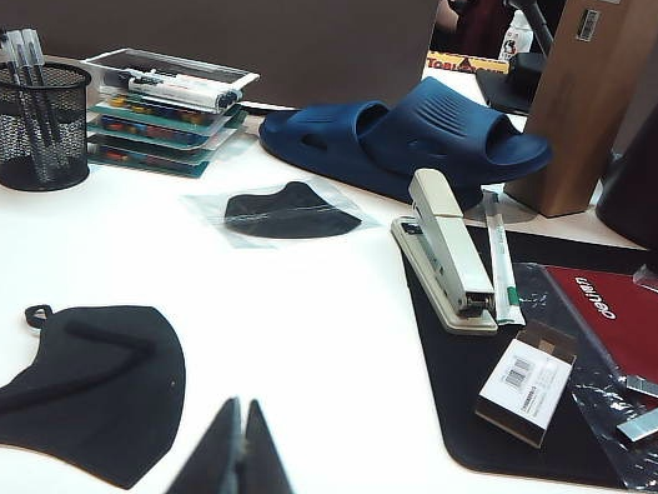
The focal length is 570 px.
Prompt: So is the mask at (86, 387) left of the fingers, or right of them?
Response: Left.

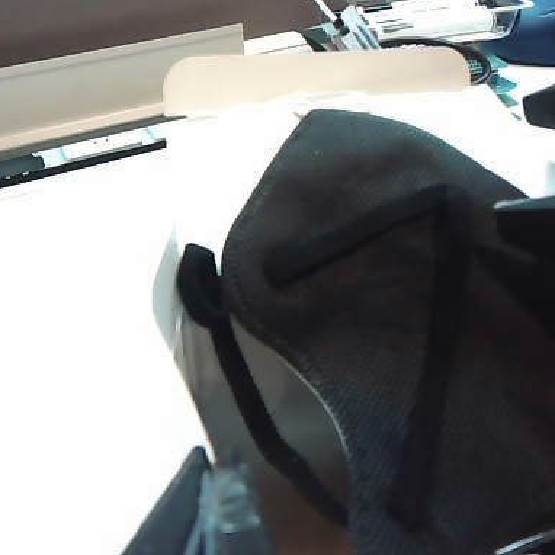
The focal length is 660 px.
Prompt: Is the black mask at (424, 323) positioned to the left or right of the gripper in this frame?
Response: Right.

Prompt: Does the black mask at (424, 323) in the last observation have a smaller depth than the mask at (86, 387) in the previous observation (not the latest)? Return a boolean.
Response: True

